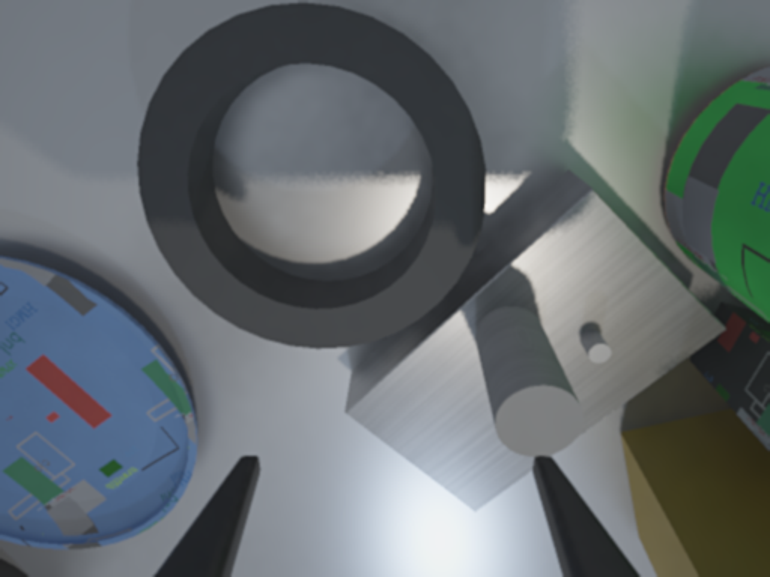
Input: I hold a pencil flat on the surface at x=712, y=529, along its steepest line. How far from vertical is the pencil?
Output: 0 deg.
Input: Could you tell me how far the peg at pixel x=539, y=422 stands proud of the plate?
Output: 4.5 cm.
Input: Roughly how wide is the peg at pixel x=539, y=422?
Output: 2.2 cm.
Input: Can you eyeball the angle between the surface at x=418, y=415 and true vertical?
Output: 90 deg.
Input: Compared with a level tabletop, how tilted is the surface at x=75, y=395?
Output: 0 deg.
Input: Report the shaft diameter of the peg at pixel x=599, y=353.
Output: 0.7 cm.
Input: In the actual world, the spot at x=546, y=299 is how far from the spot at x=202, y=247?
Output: 11.1 cm.
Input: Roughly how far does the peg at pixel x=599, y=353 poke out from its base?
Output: 1.0 cm.
